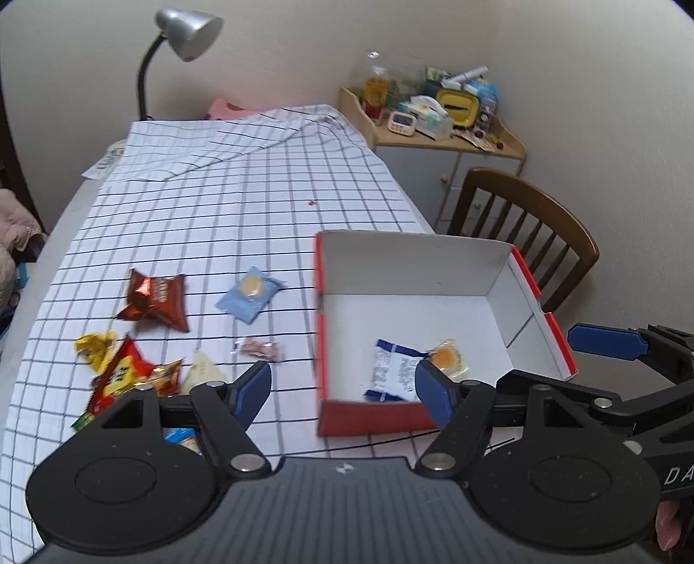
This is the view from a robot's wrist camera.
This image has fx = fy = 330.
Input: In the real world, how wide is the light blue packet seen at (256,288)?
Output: Looks like 73 mm.
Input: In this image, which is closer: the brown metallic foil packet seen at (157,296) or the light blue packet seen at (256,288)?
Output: It looks like the brown metallic foil packet is nearer.
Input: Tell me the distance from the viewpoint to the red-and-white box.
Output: It's 471 mm away.
